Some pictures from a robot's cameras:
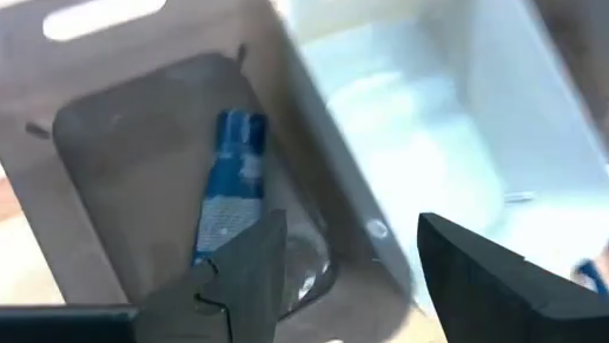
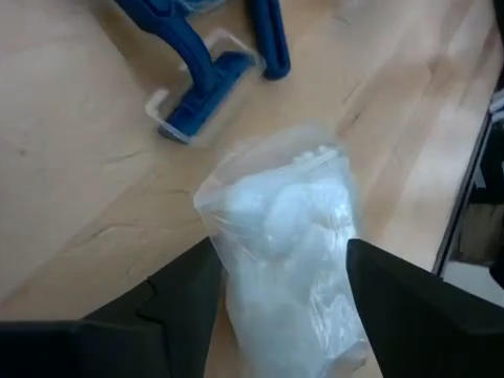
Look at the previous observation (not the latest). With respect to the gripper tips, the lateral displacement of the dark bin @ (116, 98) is 136 millimetres left.
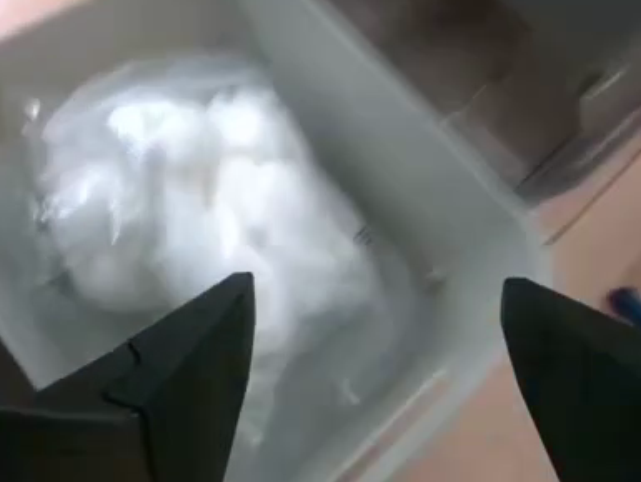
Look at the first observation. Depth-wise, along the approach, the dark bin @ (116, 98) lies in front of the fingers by 136 millimetres.
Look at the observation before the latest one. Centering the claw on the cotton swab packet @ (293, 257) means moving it 3 millimetres right and 4 millimetres down.
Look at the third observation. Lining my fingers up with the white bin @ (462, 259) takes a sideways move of 37 millimetres right.
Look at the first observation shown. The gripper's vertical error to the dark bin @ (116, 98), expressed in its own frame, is 11 millimetres up.
